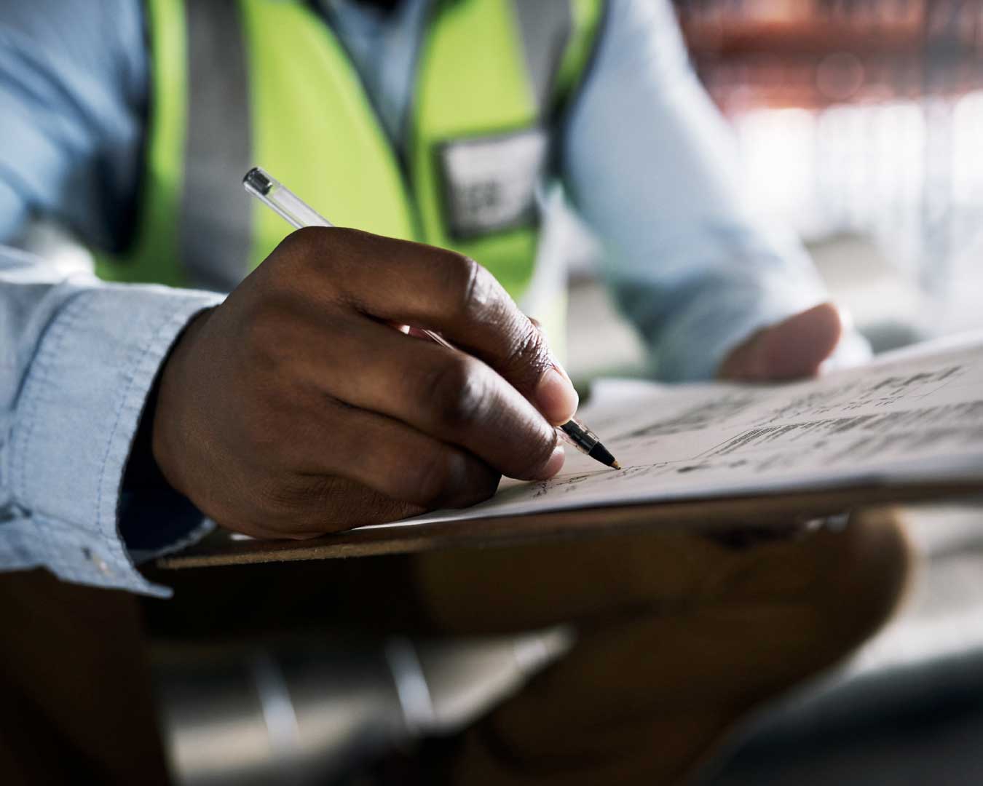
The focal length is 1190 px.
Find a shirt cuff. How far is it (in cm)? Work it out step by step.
Pixel: (89, 429)
Edges: (59, 577), (124, 285)
Size in the image = √((124 - 59)² + (577 - 285)²) = 299 px
Physical size ≈ 8.7 cm
Distance = focal length · physical size / size in the image = 1190 · 8.7 / 299 = 34.6 cm
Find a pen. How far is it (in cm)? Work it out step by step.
Pixel: (317, 219)
Edges: (246, 175), (620, 466)
Size in the image = √((620 - 246)² + (466 - 175)²) = 474 px
Physical size ≈ 13.2 cm
Distance = focal length · physical size / size in the image = 1190 · 13.2 / 474 = 33.1 cm
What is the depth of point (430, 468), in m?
0.29
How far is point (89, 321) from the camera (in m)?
0.35
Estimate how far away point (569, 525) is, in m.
0.28
